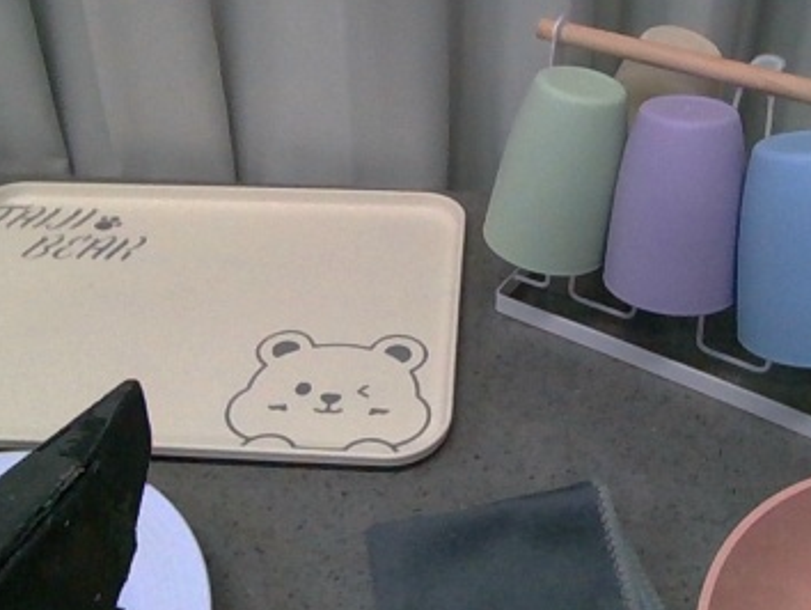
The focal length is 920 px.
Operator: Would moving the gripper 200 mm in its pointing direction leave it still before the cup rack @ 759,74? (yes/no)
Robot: yes
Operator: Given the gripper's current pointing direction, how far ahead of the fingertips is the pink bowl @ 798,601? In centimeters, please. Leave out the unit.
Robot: 16
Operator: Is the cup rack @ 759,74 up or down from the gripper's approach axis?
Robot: down
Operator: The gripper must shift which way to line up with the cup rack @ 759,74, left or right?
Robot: right
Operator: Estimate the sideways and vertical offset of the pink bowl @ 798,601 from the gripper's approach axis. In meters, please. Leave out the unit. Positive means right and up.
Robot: 0.14, -0.25
